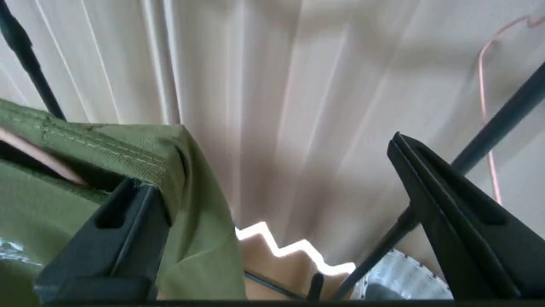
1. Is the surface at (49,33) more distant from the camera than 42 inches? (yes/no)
No
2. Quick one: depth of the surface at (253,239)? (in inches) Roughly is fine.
41
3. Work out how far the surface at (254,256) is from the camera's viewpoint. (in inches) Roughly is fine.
40
